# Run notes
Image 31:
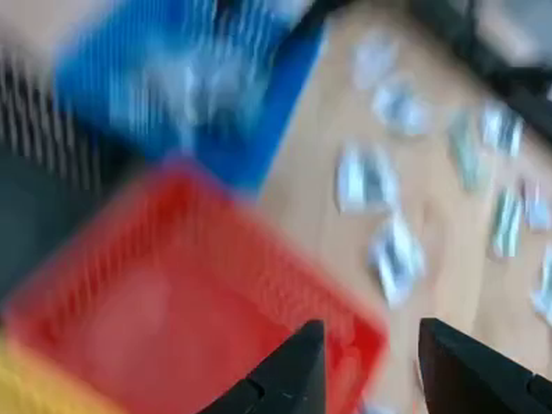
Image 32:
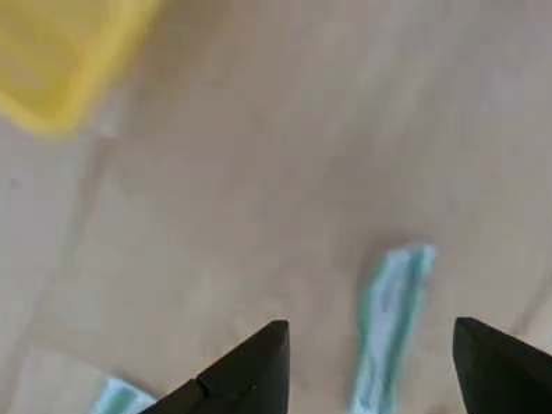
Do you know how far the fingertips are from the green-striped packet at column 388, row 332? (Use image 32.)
8.9 centimeters
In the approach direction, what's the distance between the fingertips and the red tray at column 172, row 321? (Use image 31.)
13.0 centimeters
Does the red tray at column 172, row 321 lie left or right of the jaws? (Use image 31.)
left
